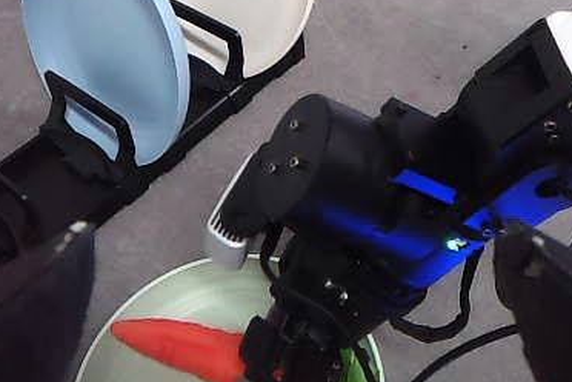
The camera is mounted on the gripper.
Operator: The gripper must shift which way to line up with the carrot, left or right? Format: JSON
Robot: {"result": "left"}
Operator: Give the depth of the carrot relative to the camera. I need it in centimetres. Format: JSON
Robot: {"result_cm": 46.0}
